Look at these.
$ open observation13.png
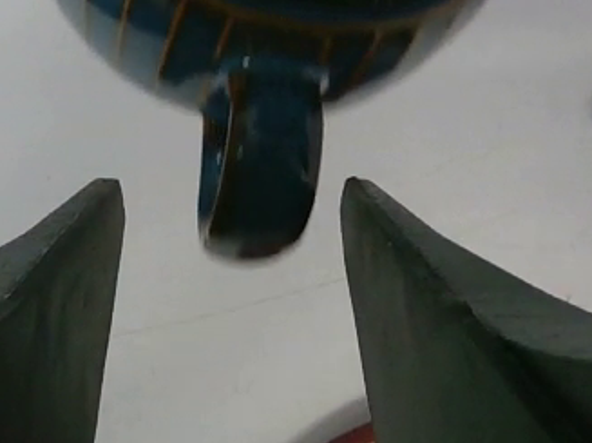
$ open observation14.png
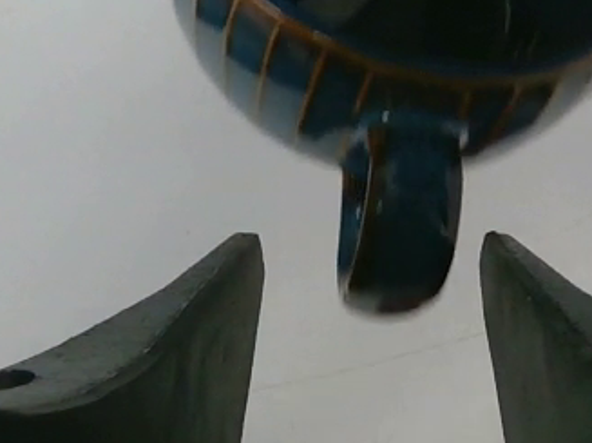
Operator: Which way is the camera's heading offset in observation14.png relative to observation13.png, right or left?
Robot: left
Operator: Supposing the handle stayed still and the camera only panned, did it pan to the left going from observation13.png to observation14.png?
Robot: yes
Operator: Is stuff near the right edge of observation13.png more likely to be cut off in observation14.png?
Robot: yes
